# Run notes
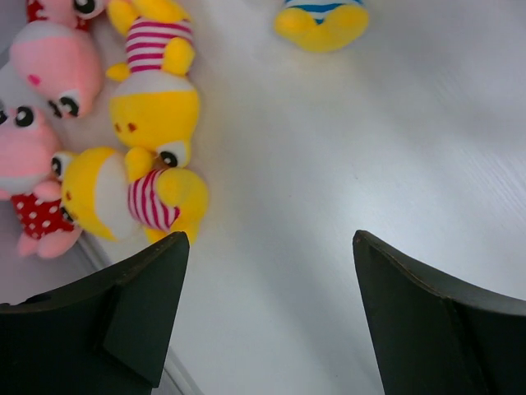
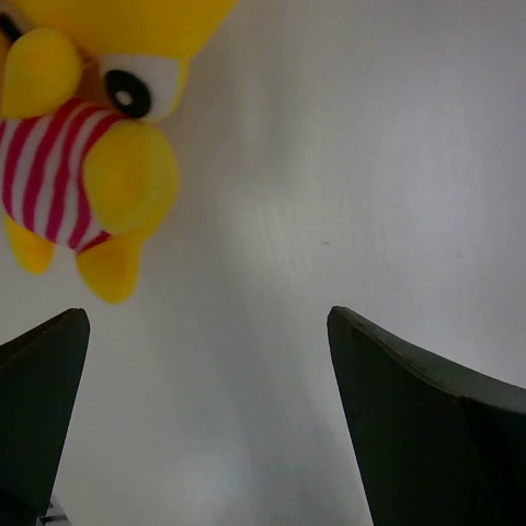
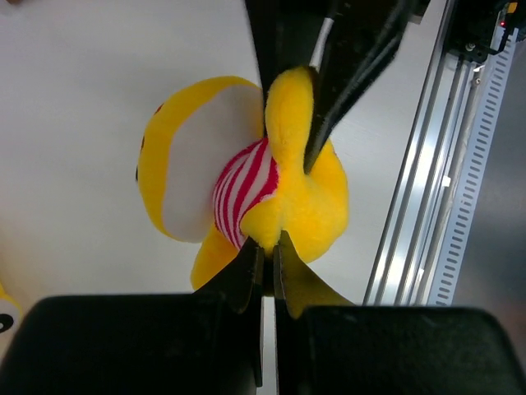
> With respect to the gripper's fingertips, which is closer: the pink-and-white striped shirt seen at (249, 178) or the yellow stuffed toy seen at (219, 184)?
The pink-and-white striped shirt
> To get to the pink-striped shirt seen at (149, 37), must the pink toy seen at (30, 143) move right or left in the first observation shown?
Right
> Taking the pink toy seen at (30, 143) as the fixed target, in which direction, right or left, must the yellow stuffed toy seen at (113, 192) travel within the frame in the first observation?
Left
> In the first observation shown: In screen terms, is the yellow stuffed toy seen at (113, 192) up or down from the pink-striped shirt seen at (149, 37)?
Down
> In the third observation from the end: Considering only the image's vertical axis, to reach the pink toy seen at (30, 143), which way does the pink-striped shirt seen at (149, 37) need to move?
Down
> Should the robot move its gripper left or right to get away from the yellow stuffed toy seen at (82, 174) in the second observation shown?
Right
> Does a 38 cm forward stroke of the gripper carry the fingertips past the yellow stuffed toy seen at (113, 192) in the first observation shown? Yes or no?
Yes
